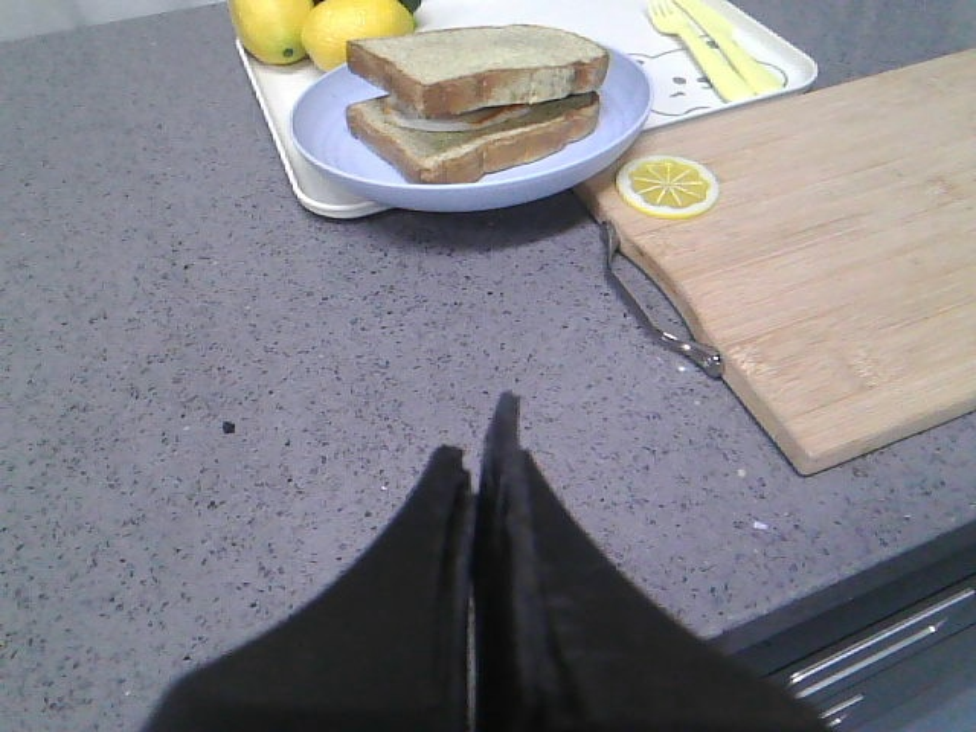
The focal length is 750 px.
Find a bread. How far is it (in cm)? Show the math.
Pixel: (449, 72)
Endpoints: (371, 81), (606, 52)
Apparent size = √((606 - 371)² + (81 - 52)²) = 237 px
Real size ≈ 14.0 cm
Depth = focal length · real size / apparent size = 750 · 14.0 / 237 = 44.3 cm
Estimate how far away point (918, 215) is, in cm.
41.7
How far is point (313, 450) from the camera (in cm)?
34.2
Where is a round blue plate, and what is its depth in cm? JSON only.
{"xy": [324, 141], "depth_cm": 47.5}
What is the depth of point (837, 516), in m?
0.315
